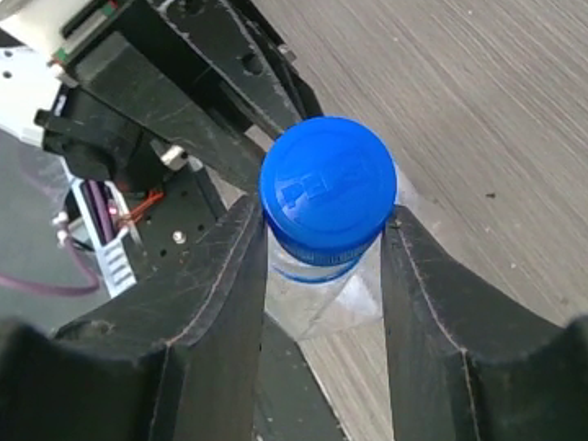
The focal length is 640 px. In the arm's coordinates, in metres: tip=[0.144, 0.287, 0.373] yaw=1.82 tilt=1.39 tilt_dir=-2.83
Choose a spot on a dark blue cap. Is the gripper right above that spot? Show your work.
Dark blue cap: pixel (327, 172)
Spot straight below the gripper: (323, 215)
Gap right in the picture: about 0.007 m
Gap up in the picture: about 0.001 m
Picture right, in the arm's axes = (cos(yaw), sin(yaw)) = (cos(1.82), sin(1.82)) = (-0.247, 0.969)
Picture up, in the arm's axes = (-sin(yaw), cos(yaw)) = (-0.969, -0.247)
Move = gap right * picture right + gap up * picture up = 0.007 * (-0.247, 0.969) + 0.001 * (-0.969, -0.247) = (-0.003, 0.007) m
Target = tip + move = (0.144, 0.287) + (-0.003, 0.007) = (0.141, 0.294) m
Distance to move = sqrt((-0.003)^2 + 0.007^2) = 0.008 m
Lined up (within 0.02 m)? 0.008 < 0.02, so yes
